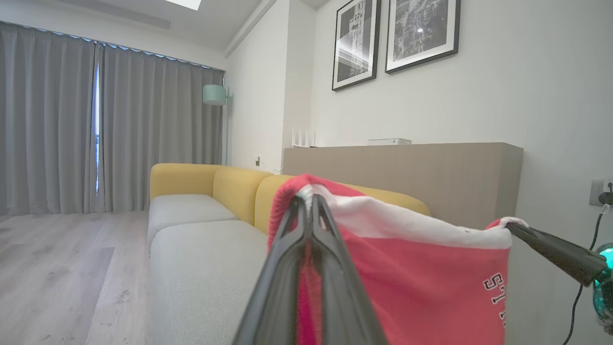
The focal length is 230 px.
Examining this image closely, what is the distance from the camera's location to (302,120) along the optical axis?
2.070 meters

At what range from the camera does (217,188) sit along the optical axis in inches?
97.07

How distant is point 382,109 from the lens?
58.17 inches

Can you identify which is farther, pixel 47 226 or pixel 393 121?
pixel 47 226

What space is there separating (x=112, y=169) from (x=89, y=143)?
385 mm

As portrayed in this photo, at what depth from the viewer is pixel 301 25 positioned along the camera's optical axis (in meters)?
1.986

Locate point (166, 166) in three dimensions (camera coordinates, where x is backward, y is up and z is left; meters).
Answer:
(-2.496, 0.172, 1.508)

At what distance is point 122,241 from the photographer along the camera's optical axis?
1940mm

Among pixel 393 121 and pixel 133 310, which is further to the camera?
pixel 393 121

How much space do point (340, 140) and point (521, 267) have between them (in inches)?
50.01

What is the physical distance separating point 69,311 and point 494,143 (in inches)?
76.21

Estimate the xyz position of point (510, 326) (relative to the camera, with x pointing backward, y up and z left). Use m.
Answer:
(-0.899, -0.579, -0.822)

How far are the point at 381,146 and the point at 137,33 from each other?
3.438 meters

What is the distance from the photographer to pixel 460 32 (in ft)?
3.581

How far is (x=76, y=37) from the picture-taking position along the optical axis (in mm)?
2513

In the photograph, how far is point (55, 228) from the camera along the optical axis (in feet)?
6.895

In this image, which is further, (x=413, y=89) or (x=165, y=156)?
(x=165, y=156)

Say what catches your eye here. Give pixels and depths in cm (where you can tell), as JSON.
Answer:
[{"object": "beige ledge", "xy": [406, 167], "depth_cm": 105.1}, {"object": "cloth", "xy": [421, 268]}]
